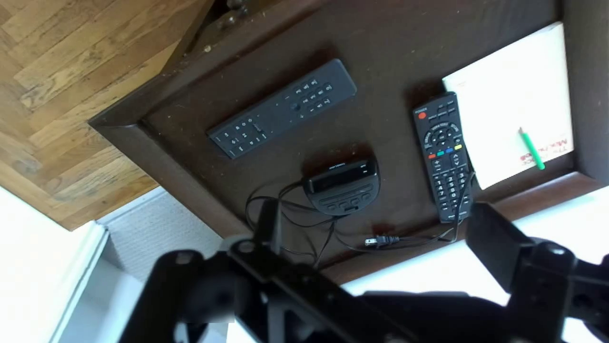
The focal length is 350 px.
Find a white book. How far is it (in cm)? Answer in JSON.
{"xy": [514, 102], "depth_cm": 41.0}
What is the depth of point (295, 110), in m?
0.378
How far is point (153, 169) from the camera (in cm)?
41.8
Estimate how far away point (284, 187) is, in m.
0.483
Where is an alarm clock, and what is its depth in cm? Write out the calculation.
Position in the image: (345, 190)
Edge pixels: (311, 202), (378, 176)
Span in the image = √((378 - 311)² + (202 - 176)²) = 72 px
Actual span ≈ 9.0 cm
Distance = focal length · actual span / span in the image = 350 · 9.0 / 72 = 43.8 cm
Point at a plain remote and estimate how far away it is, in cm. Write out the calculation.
Position in the image: (281, 109)
Edge pixels: (220, 148), (348, 74)
Span in the image = √((348 - 220)² + (148 - 74)²) = 148 px
Actual span ≈ 17.1 cm
Distance = focal length · actual span / span in the image = 350 · 17.1 / 148 = 40.4 cm
